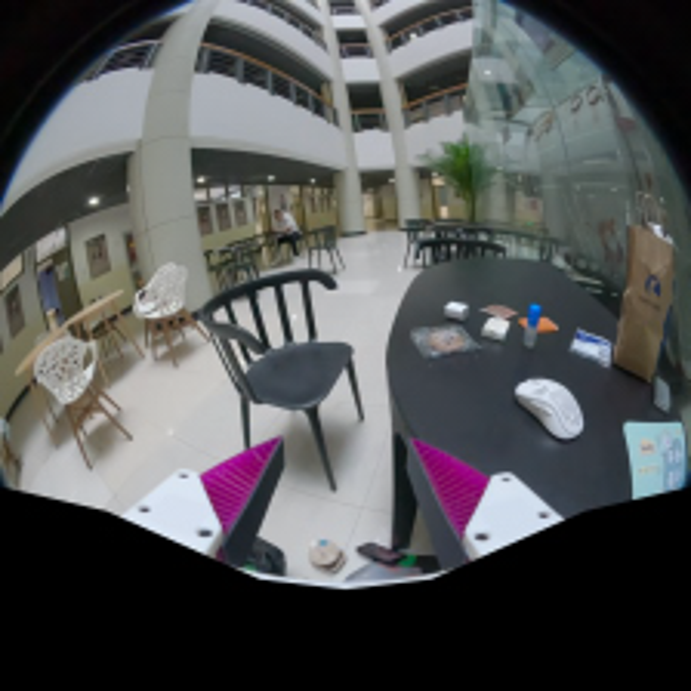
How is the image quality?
The image is brightly lit but a little soft, with strong fisheye distortion and black edges.
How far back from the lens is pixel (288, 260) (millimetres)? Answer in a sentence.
Pixel (288, 260) sits about 5948 mm away.
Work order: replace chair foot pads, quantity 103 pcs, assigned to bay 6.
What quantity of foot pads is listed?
103 pcs
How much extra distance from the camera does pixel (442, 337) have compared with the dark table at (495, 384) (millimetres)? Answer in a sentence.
I'd say 122 mm.
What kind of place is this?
An indoor atrium with seating
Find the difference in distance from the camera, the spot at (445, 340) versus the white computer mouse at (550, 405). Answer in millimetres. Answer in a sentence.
It's 212 mm farther away.
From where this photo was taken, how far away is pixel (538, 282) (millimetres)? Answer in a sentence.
It's 784 mm away.
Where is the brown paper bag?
The brown paper bag is on the black table, next to the glass wall.
